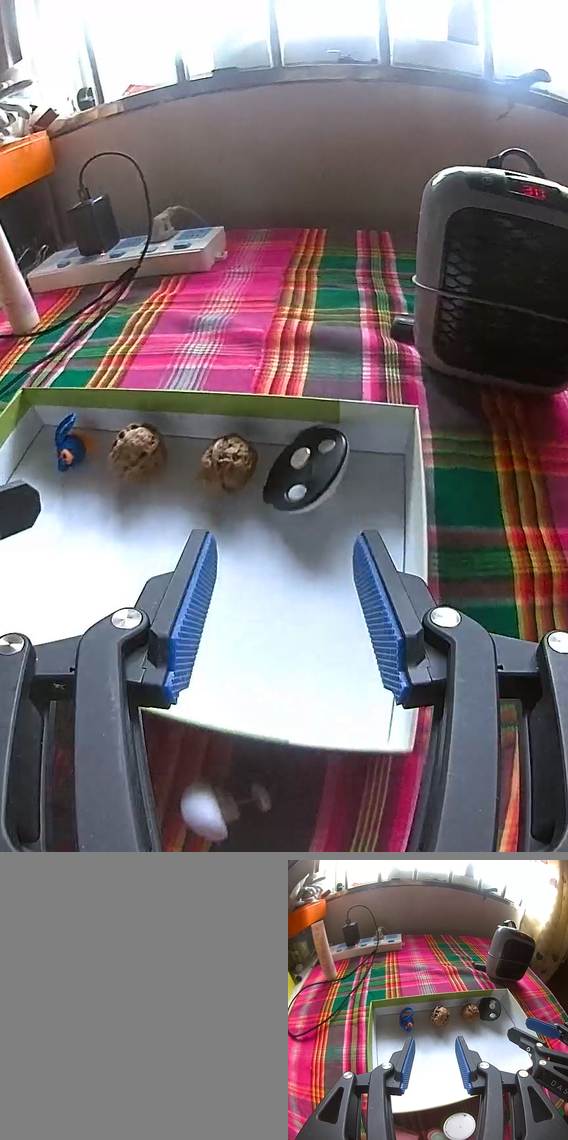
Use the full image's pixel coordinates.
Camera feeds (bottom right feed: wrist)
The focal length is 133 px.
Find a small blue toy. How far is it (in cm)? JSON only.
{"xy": [406, 1018], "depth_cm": 17.7}
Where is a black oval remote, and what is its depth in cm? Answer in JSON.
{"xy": [490, 1009], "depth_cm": 20.8}
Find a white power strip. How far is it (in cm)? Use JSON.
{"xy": [366, 947], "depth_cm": 30.6}
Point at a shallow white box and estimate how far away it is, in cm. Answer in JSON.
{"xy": [506, 993], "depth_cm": 23.0}
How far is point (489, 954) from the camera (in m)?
0.269
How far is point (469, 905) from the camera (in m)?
0.426
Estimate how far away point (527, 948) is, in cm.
22.5
